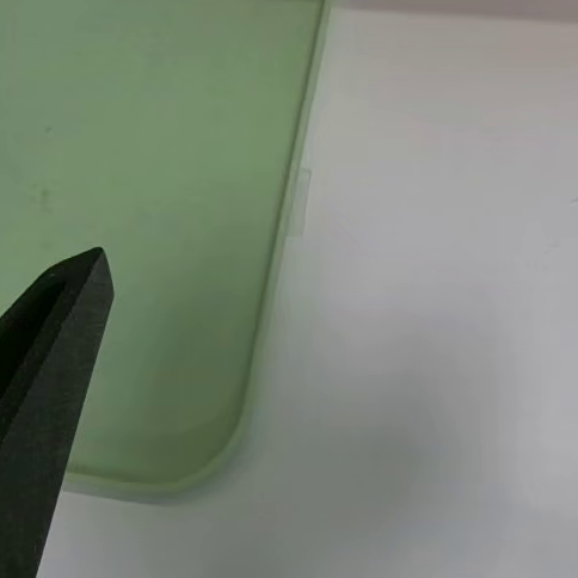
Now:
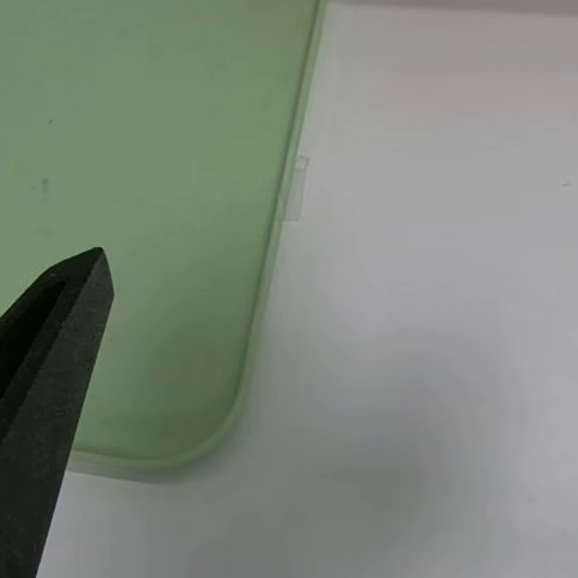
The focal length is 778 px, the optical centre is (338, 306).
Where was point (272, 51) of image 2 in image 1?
[276, 58]
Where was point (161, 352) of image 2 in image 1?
[163, 370]
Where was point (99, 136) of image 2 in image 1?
[99, 145]
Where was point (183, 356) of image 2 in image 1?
[185, 374]
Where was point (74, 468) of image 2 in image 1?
[77, 486]
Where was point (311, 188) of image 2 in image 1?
[314, 201]
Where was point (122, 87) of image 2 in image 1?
[122, 95]
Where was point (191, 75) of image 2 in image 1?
[193, 83]
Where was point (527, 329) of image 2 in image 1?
[533, 348]
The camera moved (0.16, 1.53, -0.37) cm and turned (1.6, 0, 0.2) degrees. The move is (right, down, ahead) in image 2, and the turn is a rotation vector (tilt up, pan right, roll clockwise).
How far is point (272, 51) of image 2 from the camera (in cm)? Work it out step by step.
In image 1: (276, 58)
Lens distortion: small
Without the rotation = (276, 58) rotated by (-1.6, 0, -0.2) degrees = (276, 82)
Parallax in y = 82 − 51 = 31 px
Pixels from centre = 82 − 306 = -224 px
Depth = (focal length × move down − pixels from centre × move ahead) ÷ parallax = (778 × 1.53 − (-224) × (-0.37)) ÷ 31 = (1190.34 − 82.88) ÷ 31 = 1107.46 ÷ 31 = 35.7 cm
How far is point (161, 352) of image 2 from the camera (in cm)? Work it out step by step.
In image 1: (163, 370)
Lens distortion: small
Without the rotation = (163, 370) rotated by (-1.6, 0, -0.2) degrees = (163, 393)
Parallax in y = 393 − 352 = 41 px
Pixels from centre = 393 − 306 = 87 px
Depth = (focal length × move down − pixels from centre × move ahead) ÷ parallax = (778 × 1.53 − 87 × (-0.37)) ÷ 41 = (1190.34 − (-32.19)) ÷ 41 = 1222.53 ÷ 41 = 29.8 cm
